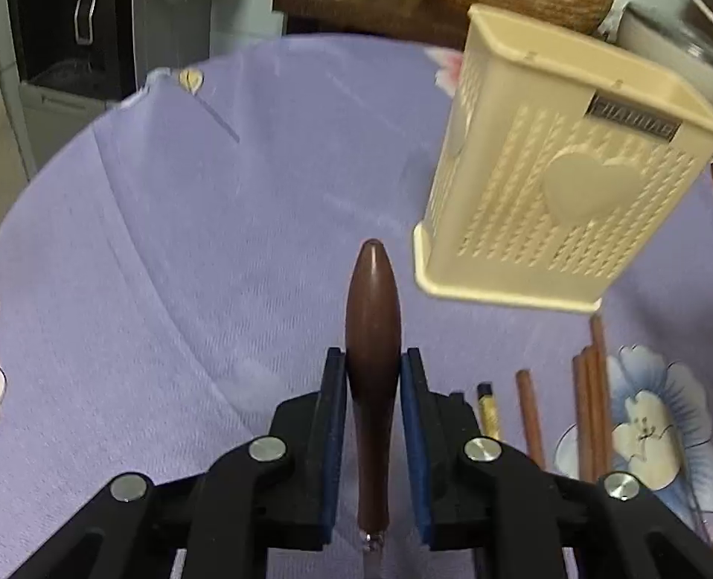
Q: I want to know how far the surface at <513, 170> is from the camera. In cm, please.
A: Estimated at 19.9 centimetres.
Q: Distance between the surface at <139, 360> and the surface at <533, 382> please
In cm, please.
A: I'd say 21.2 centimetres.
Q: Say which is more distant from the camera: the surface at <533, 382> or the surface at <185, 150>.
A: That would be the surface at <185, 150>.
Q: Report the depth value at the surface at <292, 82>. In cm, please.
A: 40.3 centimetres from the camera.
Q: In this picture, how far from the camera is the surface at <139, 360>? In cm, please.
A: 21.5 centimetres or so.
